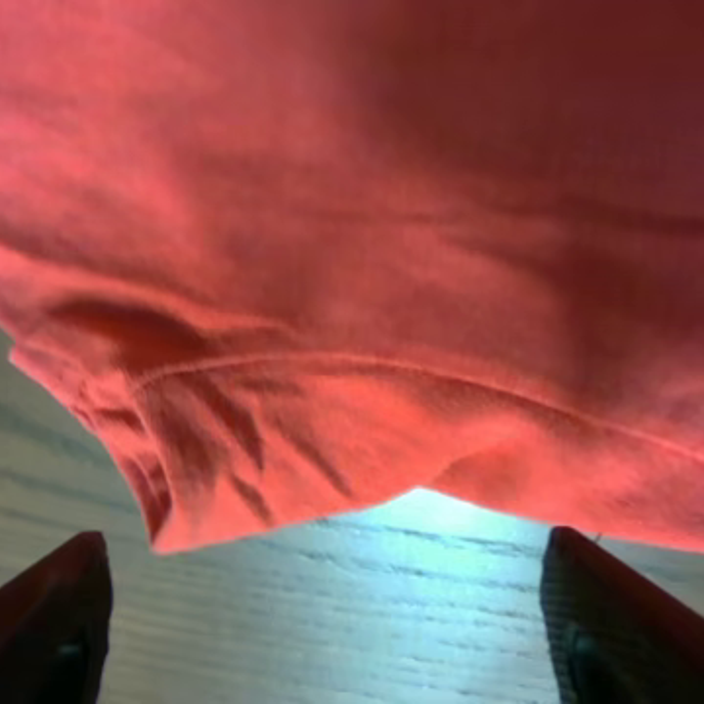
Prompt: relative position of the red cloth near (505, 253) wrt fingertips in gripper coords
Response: The move is 3.4 cm to the right, 3.9 cm up and 4.2 cm forward.

